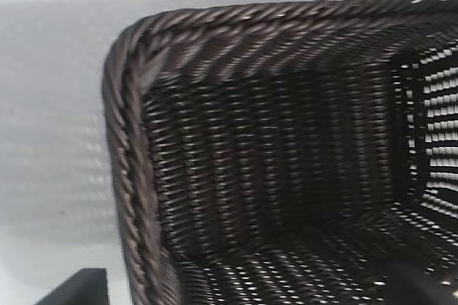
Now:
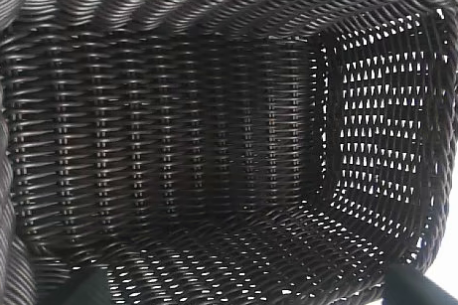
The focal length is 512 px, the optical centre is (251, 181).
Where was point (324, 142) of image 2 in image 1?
[411, 148]
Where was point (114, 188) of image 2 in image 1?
[231, 205]
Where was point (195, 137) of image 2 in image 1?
[293, 157]
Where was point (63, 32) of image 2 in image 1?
[185, 90]
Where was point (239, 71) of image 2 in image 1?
[327, 96]
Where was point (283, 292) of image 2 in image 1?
[377, 284]
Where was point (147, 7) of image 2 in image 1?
[246, 63]
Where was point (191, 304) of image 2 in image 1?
[298, 295]
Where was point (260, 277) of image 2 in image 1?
[356, 272]
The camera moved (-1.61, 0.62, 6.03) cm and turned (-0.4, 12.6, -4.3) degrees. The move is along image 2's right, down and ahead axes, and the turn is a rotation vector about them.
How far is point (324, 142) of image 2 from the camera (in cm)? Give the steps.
In image 1: (411, 148)
Lens distortion: small
With the camera's turn undone = (411, 148) rotated by (0.4, -12.6, 4.3) degrees = (296, 153)
Parallax in x = 296 - 324 = -28 px
Pixels from centre = 296 - 251 = 45 px
Depth = (focal length * move right - pixels from centre * move ahead) / parallax = (512 * (-1.61) - 45 * 6.03) / (-28) = (-824.32 - 271.35) / (-28) = -1095.67 / (-28) = 39.1 cm
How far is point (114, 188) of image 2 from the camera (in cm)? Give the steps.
In image 1: (231, 205)
Lens distortion: small
With the camera's turn undone = (231, 205) rotated by (0.4, -12.6, 4.3) degrees = (114, 196)
Parallax in y = 196 - 188 = 8 px, too small to triangulate
Depth by eye ~ 30.0 cm
